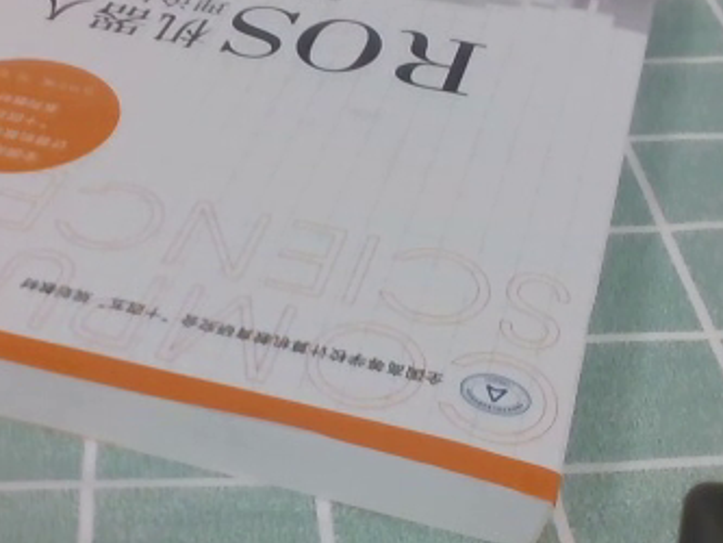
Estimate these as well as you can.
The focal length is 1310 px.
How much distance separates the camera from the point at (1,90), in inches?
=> 13.6 in
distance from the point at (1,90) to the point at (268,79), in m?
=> 0.071 m
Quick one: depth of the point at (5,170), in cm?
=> 31.9 cm
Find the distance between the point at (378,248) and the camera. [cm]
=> 30.5 cm
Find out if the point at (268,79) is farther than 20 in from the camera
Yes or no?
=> no
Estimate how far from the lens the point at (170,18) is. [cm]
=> 37.8 cm
